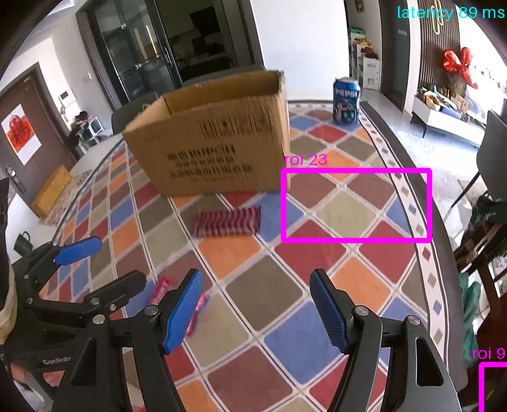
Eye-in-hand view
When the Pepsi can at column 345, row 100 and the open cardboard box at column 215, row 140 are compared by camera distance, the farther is the Pepsi can.
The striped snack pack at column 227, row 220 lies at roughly 263 millimetres from the camera.
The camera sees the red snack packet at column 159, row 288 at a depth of 214 millimetres.
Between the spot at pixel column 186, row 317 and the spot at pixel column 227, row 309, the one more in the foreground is the spot at pixel column 186, row 317.
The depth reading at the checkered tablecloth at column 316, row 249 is 223 millimetres.
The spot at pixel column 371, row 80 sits 2229 millimetres from the camera.
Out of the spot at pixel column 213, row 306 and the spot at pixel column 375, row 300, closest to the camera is the spot at pixel column 375, row 300.
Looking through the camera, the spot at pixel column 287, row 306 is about 192 millimetres away.
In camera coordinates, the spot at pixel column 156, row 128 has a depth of 206 millimetres.
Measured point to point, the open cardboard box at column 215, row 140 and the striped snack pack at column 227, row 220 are 108 millimetres apart.
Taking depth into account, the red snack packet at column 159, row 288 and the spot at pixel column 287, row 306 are 156 millimetres apart.
